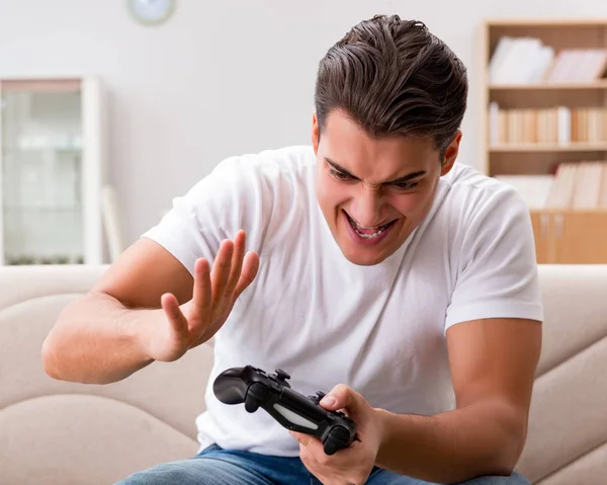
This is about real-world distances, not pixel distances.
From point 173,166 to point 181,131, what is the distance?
216 millimetres

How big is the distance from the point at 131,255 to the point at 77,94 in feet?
12.8

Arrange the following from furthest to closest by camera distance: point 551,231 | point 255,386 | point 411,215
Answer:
point 551,231 > point 411,215 > point 255,386

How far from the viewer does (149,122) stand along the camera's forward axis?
528cm

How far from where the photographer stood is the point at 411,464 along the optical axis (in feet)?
4.02

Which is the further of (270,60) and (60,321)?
(270,60)

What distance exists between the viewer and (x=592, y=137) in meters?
5.01

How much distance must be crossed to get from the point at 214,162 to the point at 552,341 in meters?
3.81

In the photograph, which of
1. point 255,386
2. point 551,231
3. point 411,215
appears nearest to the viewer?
point 255,386

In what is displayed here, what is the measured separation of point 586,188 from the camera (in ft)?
16.4

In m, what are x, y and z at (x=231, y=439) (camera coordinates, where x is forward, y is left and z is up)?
(1.42, 0.12, -0.31)

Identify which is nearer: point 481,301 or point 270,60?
point 481,301

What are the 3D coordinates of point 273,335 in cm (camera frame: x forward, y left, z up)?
(139, 5, -14)

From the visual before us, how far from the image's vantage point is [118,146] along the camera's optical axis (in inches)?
207

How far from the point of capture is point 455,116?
1.30m

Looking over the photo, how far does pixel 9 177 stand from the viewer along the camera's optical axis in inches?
201

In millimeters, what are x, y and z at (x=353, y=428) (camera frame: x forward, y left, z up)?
(1072, -60, -224)

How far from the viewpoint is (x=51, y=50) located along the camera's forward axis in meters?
5.30

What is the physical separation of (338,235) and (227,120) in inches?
160

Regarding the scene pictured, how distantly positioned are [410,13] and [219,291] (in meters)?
4.52

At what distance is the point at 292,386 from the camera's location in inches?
54.9

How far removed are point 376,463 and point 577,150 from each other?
4355mm
